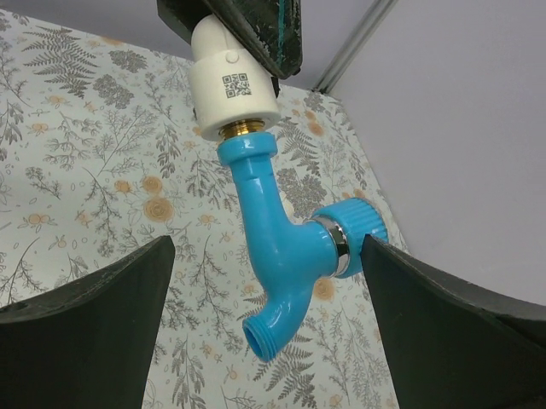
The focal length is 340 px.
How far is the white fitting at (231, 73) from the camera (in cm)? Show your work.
Real span ≈ 3.0 cm
Edge pixels: (190, 84), (260, 66)
Span in the image = √((260 − 190)² + (84 − 66)²) = 72 px
Depth = focal length × real span / span in the image = 340 × 3.0 / 72 = 14.2 cm
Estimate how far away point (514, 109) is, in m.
0.51
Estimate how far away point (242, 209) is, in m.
0.14
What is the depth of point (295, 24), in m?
0.14
